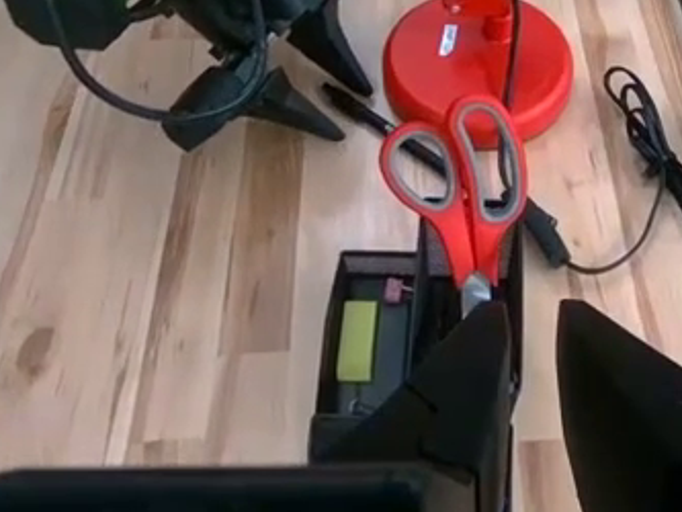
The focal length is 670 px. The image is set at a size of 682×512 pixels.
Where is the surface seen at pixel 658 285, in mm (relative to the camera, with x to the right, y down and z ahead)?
(209, 21, 410)

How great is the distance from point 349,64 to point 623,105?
0.211 meters

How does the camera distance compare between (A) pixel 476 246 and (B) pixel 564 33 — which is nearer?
(A) pixel 476 246

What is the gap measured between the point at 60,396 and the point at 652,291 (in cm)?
36.9

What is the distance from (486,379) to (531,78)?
44.2cm

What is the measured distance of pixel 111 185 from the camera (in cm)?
50.5

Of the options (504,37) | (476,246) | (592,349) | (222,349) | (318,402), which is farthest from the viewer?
(504,37)

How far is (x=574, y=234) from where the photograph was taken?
43.7 cm

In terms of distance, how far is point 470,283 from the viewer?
0.348 meters

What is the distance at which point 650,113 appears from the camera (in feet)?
1.481

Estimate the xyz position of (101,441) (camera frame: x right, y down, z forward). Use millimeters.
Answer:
(-132, 104, 418)

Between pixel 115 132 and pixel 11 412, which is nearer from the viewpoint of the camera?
pixel 11 412

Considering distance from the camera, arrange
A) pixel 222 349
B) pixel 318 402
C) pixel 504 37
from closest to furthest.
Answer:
pixel 318 402
pixel 222 349
pixel 504 37

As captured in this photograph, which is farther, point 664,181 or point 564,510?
point 664,181

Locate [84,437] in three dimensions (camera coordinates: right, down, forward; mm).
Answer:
(-141, 102, 421)

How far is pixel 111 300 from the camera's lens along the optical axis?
1.513 feet

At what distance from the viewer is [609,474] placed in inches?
2.95

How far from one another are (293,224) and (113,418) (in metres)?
0.158

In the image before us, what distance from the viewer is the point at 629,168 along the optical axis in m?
0.455

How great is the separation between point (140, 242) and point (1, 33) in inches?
9.83

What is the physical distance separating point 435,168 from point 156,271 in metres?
0.199

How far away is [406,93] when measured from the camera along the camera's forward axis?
48.3 cm

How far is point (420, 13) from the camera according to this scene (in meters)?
0.518
